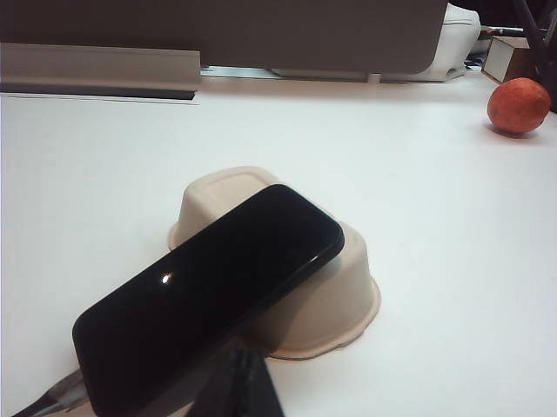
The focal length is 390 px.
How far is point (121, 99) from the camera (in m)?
0.618
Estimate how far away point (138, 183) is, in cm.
41.4
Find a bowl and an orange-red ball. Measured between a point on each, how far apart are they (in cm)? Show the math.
Bowl: at (335, 300), depth ~ 24.8 cm
Orange-red ball: at (520, 104), depth ~ 53.0 cm
Difference across the image ~ 34.4 cm
Depth difference = 53.0 - 24.8 = 28.2 cm
Total distance = sqrt(difference across the image**2 + depth difference**2) = sqrt(34.4**2 + 28.2**2) = 44.5 cm
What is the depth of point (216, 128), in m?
0.543
